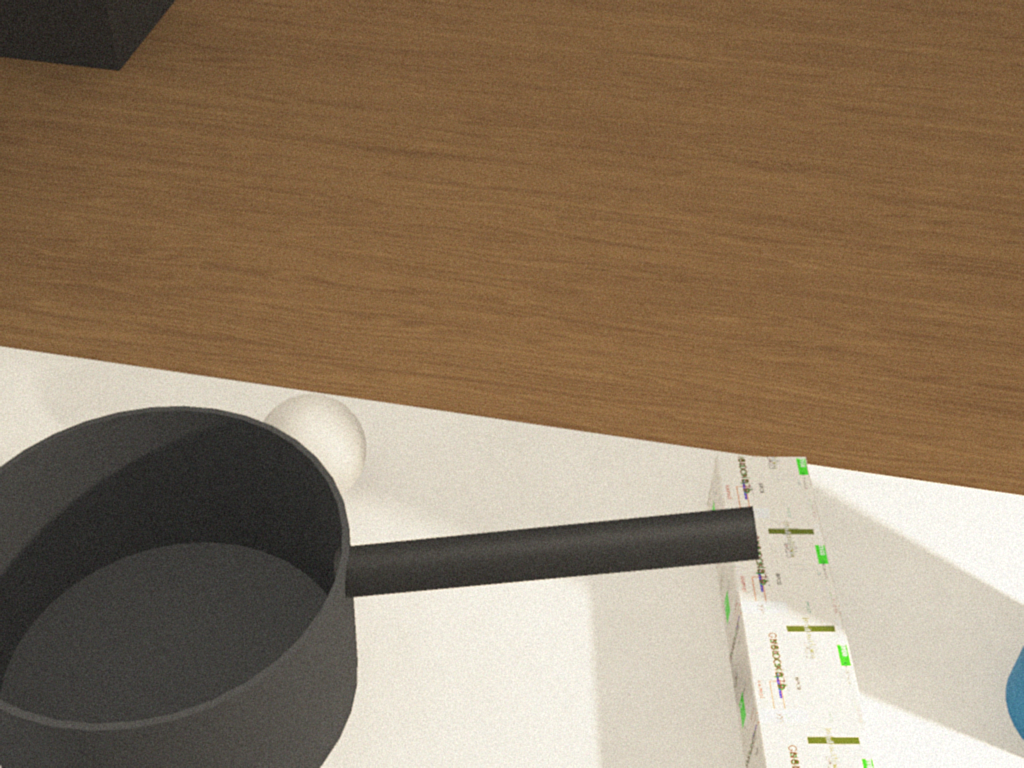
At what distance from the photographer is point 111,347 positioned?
6.071 ft

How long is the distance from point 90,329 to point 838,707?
1.53 metres

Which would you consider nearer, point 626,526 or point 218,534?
point 626,526

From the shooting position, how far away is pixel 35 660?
2.001 ft

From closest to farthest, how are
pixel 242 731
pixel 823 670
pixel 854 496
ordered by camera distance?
pixel 242 731, pixel 823 670, pixel 854 496

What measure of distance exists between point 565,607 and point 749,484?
11.0 centimetres

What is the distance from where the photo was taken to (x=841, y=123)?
2.31 metres

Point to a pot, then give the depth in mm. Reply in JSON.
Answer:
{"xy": [224, 582], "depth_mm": 645}

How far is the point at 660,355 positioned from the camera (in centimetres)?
185.8

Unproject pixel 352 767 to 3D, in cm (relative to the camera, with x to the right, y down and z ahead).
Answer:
(-7.0, 16.8, 57.7)

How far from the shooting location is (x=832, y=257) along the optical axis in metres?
2.03

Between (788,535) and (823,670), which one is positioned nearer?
(823,670)

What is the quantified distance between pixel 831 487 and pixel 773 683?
165 mm

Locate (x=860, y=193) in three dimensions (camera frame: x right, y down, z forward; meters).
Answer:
(0.571, -0.312, 2.155)

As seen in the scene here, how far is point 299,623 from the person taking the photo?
0.63m

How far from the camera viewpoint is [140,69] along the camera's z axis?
2400mm

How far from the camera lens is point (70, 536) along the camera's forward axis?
624mm

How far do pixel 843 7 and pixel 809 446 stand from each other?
1.25 meters
